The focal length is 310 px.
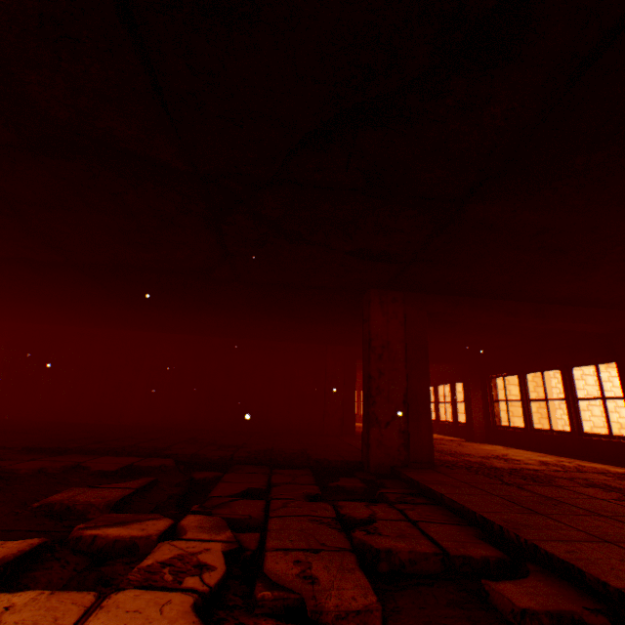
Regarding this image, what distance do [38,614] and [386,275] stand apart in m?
4.45

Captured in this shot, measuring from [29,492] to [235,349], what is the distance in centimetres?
699

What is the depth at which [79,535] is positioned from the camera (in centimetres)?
177

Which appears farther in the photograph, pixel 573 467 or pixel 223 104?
pixel 573 467

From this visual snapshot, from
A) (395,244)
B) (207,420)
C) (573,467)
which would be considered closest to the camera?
(395,244)

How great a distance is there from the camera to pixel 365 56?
63.9 inches

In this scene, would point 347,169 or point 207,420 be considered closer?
point 347,169

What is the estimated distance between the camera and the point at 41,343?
29.9ft

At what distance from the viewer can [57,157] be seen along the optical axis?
2.73m

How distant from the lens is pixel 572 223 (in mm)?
3176

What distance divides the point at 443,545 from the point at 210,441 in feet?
15.8

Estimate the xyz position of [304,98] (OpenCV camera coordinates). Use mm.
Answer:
(-50, -1292, 1884)

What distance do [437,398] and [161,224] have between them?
12.6 metres

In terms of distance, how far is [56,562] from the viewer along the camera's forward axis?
159cm

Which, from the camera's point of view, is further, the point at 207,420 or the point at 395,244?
the point at 207,420

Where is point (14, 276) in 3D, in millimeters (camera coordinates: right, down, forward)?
(-5307, -634, 5559)

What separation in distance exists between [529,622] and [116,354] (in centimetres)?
1036

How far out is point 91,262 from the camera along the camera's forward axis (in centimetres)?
490

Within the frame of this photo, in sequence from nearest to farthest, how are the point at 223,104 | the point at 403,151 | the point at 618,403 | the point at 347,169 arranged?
the point at 223,104
the point at 403,151
the point at 347,169
the point at 618,403

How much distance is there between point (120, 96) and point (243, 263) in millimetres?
2573

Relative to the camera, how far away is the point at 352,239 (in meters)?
3.68

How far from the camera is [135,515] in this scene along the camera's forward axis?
82.4 inches

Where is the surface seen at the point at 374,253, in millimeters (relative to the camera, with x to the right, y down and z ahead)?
(789, -751, 3975)
